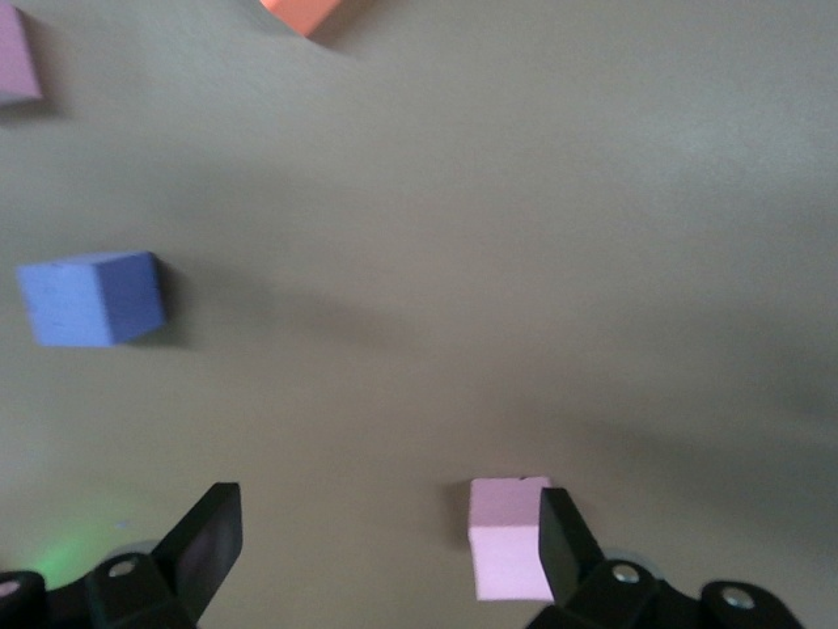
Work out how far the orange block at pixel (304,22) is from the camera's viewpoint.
31.7cm
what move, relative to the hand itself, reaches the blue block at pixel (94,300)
left by 21.3cm, up by 6.0cm and forward by 18.4cm
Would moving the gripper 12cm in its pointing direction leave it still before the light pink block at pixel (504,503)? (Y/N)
Y
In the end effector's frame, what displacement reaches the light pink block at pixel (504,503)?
right by 7.0cm, down by 9.1cm and forward by 20.1cm
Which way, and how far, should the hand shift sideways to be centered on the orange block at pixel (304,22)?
left by 6.5cm
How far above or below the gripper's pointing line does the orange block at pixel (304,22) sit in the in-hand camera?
up by 23.5cm
